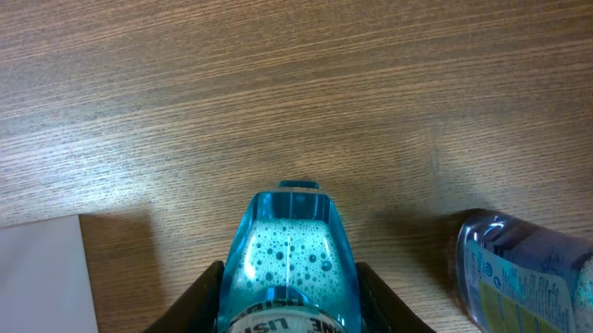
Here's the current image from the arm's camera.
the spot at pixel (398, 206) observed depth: 0.203 metres
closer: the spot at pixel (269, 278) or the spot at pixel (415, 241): the spot at pixel (269, 278)
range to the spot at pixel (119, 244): 0.213 metres
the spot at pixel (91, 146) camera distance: 0.215 metres
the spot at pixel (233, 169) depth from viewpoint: 0.209 metres
